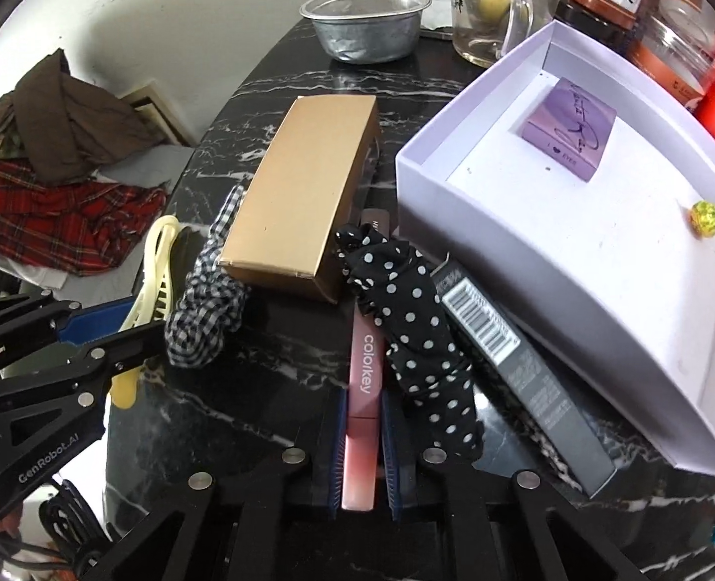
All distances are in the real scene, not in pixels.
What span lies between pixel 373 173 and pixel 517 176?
79mm

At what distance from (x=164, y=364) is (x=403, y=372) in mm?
132

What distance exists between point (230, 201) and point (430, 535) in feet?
0.610

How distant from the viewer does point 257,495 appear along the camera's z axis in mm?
58

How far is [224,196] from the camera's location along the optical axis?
0.172 m

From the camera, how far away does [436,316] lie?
0.332 feet

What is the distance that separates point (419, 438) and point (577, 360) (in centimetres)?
7.8

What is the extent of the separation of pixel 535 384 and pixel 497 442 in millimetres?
37

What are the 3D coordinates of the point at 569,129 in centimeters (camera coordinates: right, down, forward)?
(12.5, -10.0, 13.3)

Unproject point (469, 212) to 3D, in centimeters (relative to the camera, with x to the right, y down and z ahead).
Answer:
(3.4, -2.4, 8.8)

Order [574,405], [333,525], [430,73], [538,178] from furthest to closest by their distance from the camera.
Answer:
1. [430,73]
2. [538,178]
3. [333,525]
4. [574,405]

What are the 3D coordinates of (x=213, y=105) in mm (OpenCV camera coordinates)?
(-322, -421, 545)

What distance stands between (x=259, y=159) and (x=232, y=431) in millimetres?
158

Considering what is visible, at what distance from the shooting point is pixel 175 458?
12.8cm

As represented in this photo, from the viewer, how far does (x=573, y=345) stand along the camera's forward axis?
0.330 feet

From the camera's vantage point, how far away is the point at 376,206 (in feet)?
0.504

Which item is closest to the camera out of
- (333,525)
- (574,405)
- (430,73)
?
(574,405)

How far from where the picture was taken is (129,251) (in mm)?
532

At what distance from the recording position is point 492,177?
146 mm

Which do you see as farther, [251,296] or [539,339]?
[251,296]

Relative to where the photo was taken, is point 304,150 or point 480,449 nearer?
point 480,449

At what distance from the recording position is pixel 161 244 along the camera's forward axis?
5.90 inches
